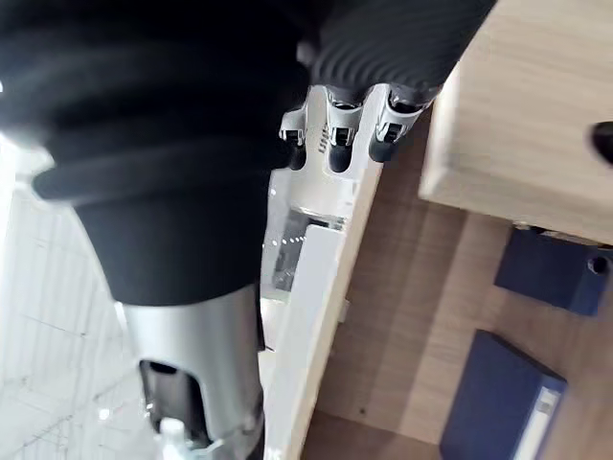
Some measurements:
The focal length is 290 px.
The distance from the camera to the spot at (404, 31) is 6.9 centimeters.
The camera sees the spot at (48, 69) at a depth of 4.4 centimeters.
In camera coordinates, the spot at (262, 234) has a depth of 6.5 centimeters.
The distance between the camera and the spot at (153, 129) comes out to 4.6 centimeters.
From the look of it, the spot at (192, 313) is 5.7 centimeters from the camera.
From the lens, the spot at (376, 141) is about 17.1 centimeters away.
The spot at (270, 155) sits 5.6 centimeters from the camera.
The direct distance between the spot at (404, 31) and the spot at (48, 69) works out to 7.3 centimeters.
